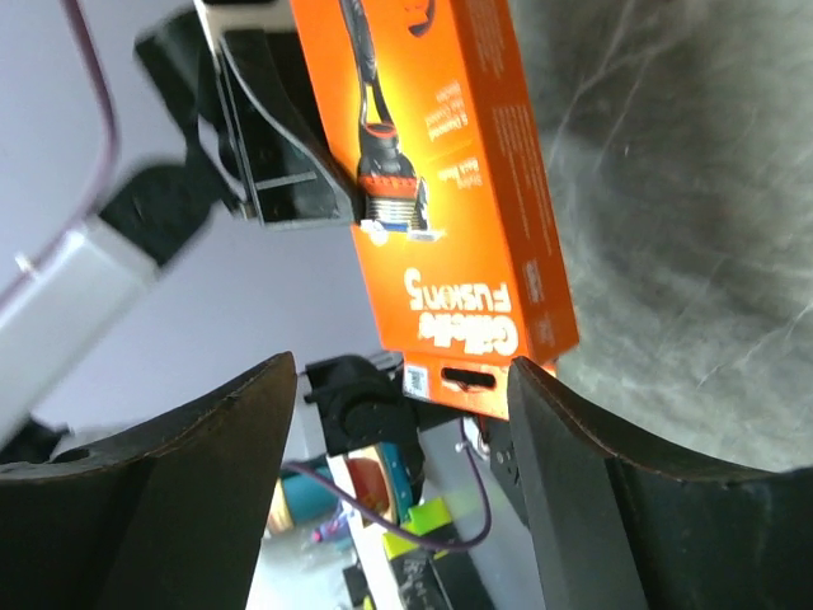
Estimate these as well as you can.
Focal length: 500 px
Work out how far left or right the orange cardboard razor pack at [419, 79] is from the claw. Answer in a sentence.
Measured sideways from the fingers, the position of the orange cardboard razor pack is 6 mm right.
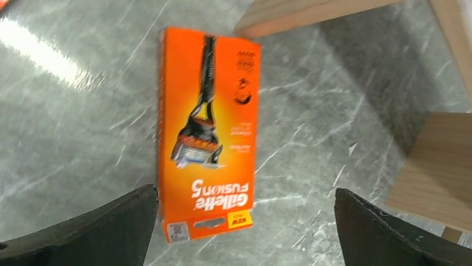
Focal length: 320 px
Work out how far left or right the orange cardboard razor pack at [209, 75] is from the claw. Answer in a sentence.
Measured sideways from the fingers, the position of the orange cardboard razor pack at [209, 75] is 42 mm left.
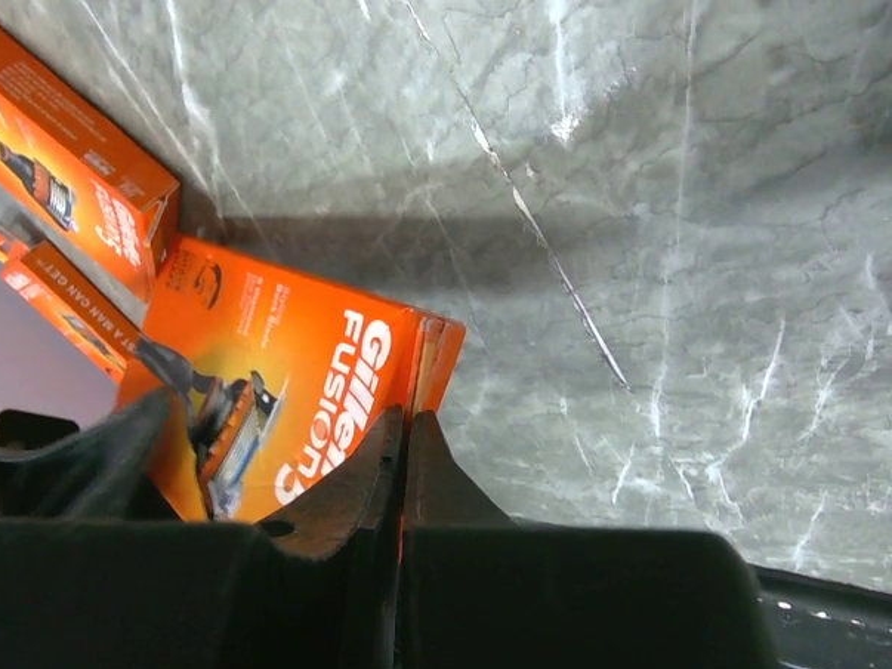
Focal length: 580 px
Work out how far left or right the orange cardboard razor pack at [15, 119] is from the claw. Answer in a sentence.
Measured sideways from the fingers, the position of the orange cardboard razor pack at [15, 119] is 176 mm left.
